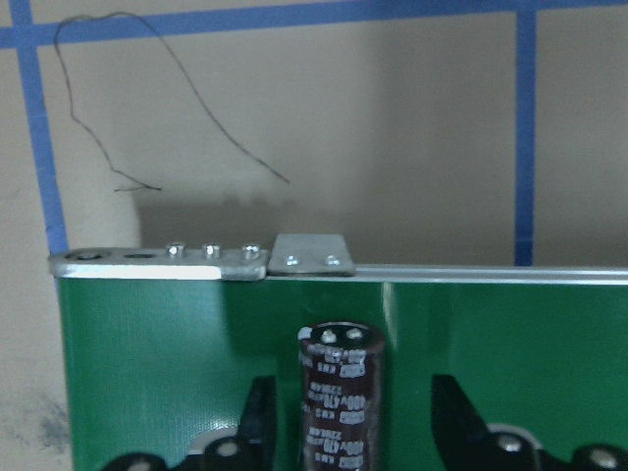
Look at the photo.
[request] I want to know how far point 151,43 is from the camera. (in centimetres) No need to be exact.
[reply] 22 centimetres
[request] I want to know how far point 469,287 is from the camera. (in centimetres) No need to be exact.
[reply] 18 centimetres
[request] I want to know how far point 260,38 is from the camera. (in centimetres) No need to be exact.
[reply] 22 centimetres
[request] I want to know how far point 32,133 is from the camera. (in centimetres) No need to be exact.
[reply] 23 centimetres
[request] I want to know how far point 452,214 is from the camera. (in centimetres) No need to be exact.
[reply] 24 centimetres
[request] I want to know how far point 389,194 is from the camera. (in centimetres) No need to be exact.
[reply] 24 centimetres
